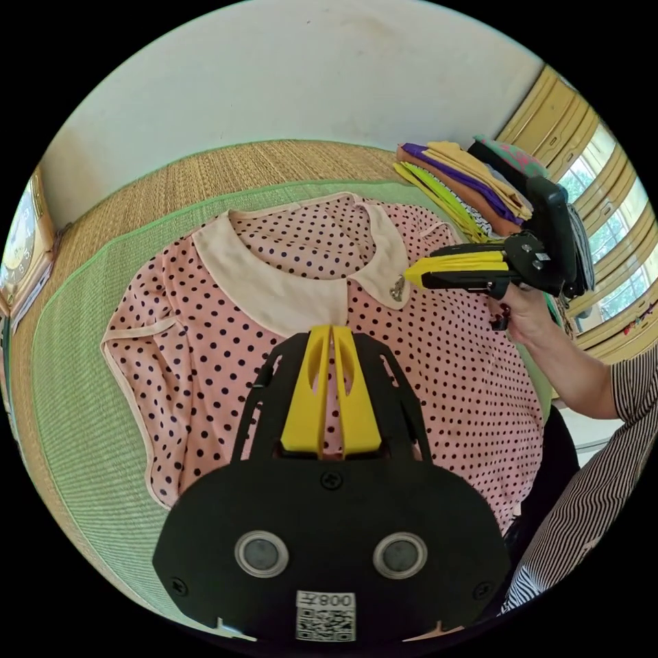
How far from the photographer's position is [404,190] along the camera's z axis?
1.276ft

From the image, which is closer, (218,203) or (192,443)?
(192,443)

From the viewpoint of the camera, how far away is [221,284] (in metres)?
0.19

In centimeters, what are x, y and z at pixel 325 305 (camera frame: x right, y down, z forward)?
(-0.7, -3.3, 21.2)

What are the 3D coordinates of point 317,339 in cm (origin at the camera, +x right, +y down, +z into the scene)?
(-0.8, 0.3, 10.8)

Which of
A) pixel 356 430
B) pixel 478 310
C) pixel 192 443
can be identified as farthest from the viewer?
pixel 478 310

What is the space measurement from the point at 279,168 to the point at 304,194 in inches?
4.53

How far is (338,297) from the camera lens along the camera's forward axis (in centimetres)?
21.9

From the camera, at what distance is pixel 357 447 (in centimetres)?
6.1

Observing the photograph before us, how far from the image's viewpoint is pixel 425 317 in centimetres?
24.7

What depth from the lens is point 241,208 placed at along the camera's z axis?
0.24 m

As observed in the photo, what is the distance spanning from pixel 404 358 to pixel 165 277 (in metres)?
0.29

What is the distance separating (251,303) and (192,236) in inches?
5.07

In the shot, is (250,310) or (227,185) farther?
(227,185)

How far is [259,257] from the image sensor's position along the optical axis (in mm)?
215

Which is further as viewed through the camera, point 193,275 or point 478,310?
point 478,310

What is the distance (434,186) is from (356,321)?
51.6 centimetres

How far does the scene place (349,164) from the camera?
0.37 m

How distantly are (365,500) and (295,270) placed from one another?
225 millimetres

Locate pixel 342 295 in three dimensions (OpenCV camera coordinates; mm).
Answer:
(11, -46, 221)

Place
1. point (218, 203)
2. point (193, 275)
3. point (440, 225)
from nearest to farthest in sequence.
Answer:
point (193, 275) → point (218, 203) → point (440, 225)

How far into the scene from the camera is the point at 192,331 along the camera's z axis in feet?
0.53

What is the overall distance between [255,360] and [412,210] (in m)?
0.39
